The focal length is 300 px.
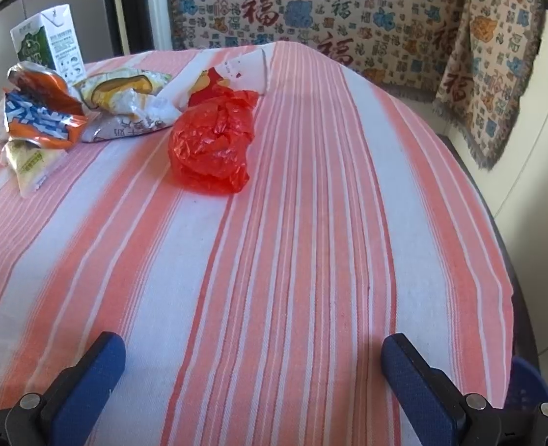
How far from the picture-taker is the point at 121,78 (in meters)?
0.19

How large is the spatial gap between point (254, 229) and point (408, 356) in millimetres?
87

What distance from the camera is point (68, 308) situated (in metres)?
0.10

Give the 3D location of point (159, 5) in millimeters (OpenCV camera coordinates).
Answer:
(-338, -698, 730)

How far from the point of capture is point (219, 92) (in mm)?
207

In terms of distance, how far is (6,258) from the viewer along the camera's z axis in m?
0.12

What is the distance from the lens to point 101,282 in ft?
0.38

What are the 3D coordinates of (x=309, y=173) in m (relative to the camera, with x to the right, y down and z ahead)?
(0.020, -0.028, 0.170)

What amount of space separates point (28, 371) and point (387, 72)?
107.0cm

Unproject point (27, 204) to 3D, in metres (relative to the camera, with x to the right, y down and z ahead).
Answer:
(-0.159, -0.016, 0.150)

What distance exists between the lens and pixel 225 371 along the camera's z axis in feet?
0.31

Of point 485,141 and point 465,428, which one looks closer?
point 465,428

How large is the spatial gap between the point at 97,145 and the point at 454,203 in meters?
0.25

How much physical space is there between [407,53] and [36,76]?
987 millimetres

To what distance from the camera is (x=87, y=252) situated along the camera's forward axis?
0.415 ft

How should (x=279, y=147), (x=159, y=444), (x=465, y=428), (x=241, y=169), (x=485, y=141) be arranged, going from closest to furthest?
(x=465, y=428), (x=159, y=444), (x=241, y=169), (x=279, y=147), (x=485, y=141)

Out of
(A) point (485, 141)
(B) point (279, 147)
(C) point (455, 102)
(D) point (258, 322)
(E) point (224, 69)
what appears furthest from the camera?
(C) point (455, 102)

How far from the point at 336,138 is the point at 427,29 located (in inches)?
34.94

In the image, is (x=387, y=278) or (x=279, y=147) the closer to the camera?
(x=387, y=278)

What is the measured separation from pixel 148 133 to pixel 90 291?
13.6 cm

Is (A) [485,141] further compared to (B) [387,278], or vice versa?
(A) [485,141]

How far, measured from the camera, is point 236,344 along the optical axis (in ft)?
0.33

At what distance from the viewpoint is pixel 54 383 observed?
0.06 m
